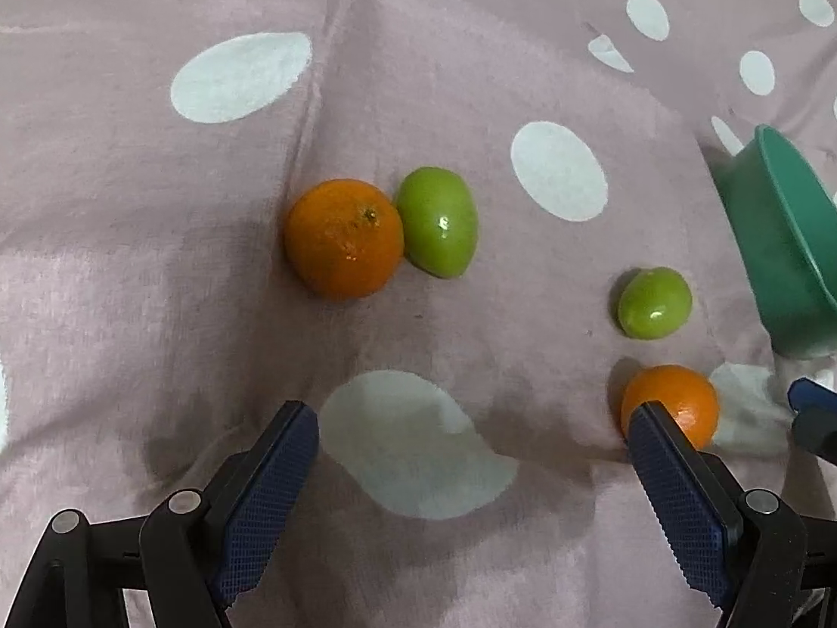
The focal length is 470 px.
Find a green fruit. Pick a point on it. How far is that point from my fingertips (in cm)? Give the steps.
Where the fingertips would meet: pixel (474, 401), depth ≈ 13.1 cm
Green fruit: pixel (435, 205), depth ≈ 18.1 cm
Forward = object depth - fingertip depth = 18.1 - 13.1 = 5.0 cm
Right of the fingertips ≈ -1.6 cm
Down from the fingertips ≈ -6.4 cm
Total distance = √(forward² + right² + down²) = √(5.0² + (-1.6)² + (-6.4)²) = 8.3 cm
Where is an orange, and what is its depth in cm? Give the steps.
Location: (342, 232)
Opposite edges: (343, 179), (343, 299)
Span in the image = 299 - 179 = 120 px
Actual span ≈ 4.1 cm
Distance = focal length · actual span / span in the image = 470 · 4.1 / 120 = 16.1 cm
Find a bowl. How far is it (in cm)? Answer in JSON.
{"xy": [809, 284], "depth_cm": 25.0}
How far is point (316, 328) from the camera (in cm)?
16.1
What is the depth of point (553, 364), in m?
0.210
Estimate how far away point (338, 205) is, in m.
0.149
